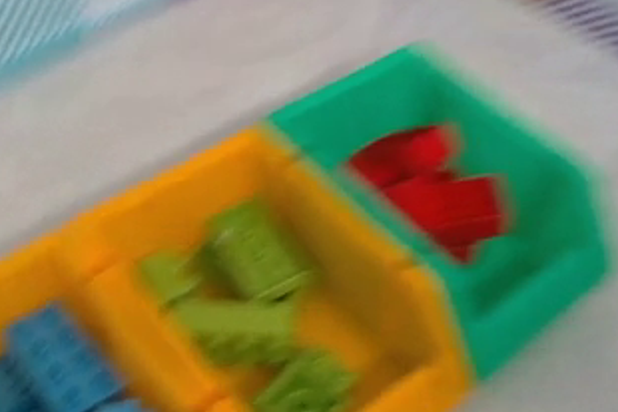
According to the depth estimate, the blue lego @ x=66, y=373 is 0.37 m from the camera.
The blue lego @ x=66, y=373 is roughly 0.03 m across.
